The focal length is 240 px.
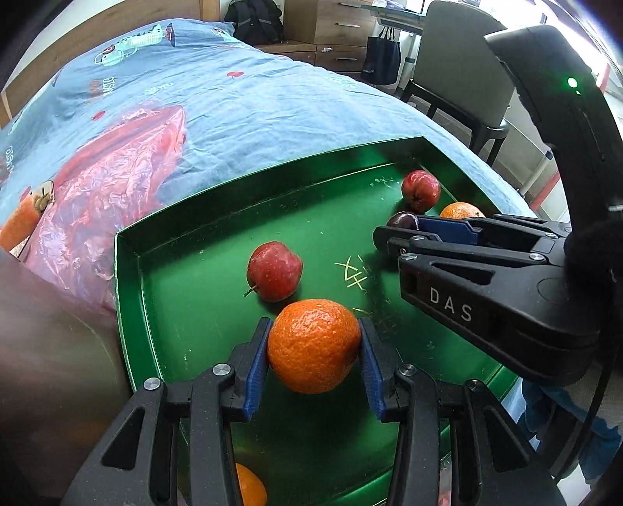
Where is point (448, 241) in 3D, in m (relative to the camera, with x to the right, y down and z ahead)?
(0.084, -0.013, 0.130)

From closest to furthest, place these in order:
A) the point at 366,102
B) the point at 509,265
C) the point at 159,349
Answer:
the point at 509,265 → the point at 159,349 → the point at 366,102

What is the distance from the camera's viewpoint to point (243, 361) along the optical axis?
0.268ft

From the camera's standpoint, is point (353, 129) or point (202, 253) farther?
point (353, 129)

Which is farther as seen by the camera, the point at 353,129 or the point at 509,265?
the point at 353,129

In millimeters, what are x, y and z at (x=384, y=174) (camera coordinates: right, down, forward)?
(70, -85, 213)

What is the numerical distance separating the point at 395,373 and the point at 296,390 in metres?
0.044

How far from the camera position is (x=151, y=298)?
5.59 inches

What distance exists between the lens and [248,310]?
0.145 meters

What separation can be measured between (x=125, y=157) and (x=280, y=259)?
258mm

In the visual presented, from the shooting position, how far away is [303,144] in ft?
0.734

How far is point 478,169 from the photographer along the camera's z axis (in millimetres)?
224

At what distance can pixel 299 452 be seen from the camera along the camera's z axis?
10.4 centimetres

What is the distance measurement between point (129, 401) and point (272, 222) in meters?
0.151

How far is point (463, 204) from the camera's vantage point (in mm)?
154

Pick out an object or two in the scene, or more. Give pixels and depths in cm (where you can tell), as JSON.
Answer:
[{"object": "green tray", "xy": [129, 273], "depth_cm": 13.3}, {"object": "smaller orange", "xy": [249, 487]}]

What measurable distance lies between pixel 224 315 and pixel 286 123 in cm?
22.3

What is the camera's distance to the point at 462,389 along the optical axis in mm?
65
